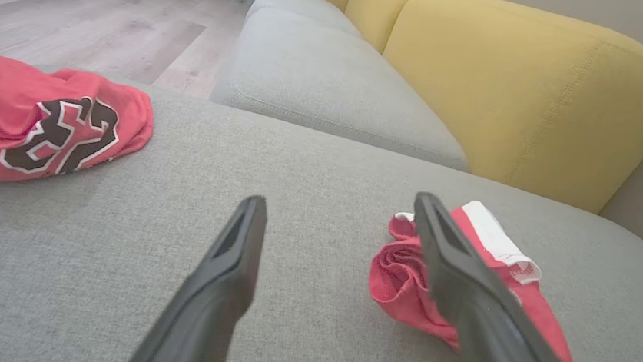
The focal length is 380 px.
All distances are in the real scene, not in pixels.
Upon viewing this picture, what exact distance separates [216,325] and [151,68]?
1.61 meters

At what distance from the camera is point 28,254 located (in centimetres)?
23.1

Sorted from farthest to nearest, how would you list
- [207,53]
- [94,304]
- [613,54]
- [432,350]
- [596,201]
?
[207,53] → [596,201] → [613,54] → [432,350] → [94,304]

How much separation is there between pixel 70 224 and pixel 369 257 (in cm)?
22.4

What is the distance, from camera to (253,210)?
0.10 meters

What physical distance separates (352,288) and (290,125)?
0.31m

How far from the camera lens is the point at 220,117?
48.1cm

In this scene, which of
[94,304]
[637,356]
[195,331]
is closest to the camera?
[195,331]

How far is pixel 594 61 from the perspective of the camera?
0.67 meters

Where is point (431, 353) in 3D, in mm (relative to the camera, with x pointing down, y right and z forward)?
(124, 79, 268)

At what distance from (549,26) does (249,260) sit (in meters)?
0.93

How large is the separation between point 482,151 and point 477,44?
0.33 metres

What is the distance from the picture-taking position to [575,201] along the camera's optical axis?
0.80 metres

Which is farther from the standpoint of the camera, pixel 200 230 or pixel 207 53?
pixel 207 53

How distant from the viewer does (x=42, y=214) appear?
0.846 ft

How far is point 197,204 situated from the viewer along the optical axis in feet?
1.03

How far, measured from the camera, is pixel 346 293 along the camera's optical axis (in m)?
0.28

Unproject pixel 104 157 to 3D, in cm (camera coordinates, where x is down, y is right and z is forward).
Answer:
(-1.9, -17.8, 31.2)

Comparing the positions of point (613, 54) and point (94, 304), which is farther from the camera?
point (613, 54)

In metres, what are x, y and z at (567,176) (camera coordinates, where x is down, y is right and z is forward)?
(-0.010, 0.520, 0.765)

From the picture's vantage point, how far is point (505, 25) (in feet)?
2.94

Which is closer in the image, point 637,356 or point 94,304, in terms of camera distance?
point 94,304

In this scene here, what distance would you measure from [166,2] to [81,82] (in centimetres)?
258.5
